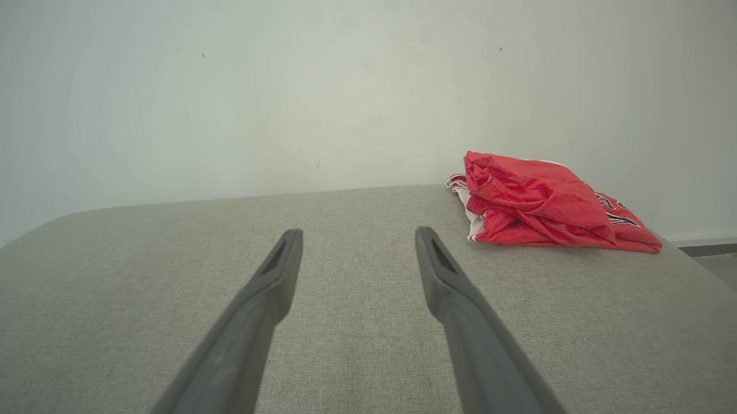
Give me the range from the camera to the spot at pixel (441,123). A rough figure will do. about 0.59 metres
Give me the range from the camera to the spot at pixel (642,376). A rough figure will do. about 0.20 metres
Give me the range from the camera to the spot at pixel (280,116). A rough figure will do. about 0.60 metres
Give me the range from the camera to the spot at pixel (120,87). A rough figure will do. about 0.59 metres
